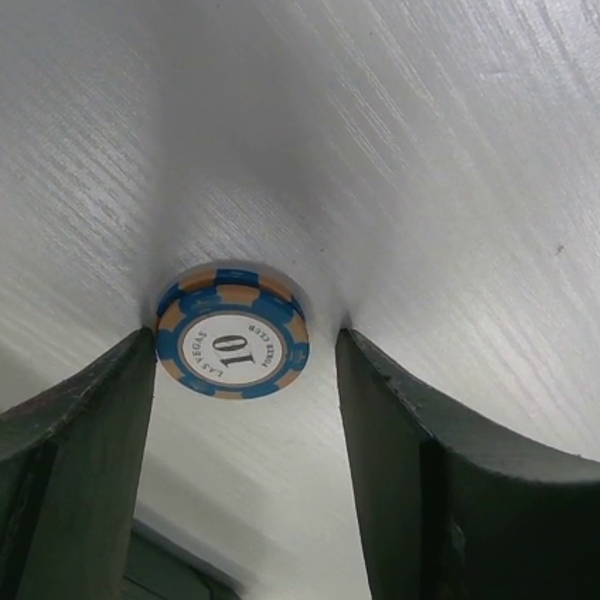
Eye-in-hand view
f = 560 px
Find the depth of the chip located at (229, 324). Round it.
Approximately 13 cm.
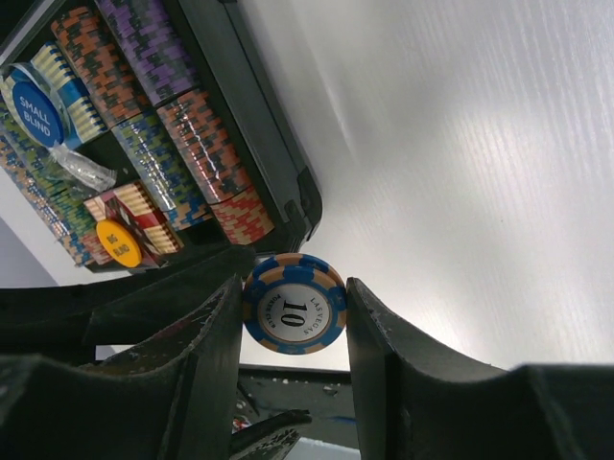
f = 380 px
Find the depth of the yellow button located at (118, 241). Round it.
Approximately 32 cm.
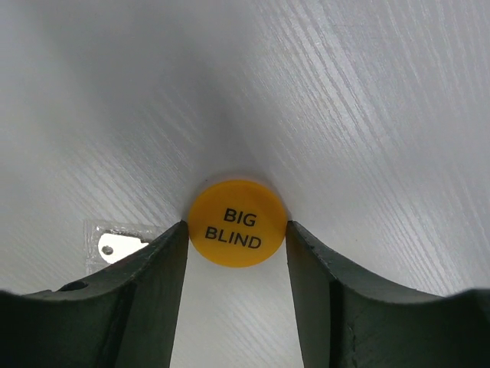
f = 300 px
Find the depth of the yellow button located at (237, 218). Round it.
Approximately 14 cm.
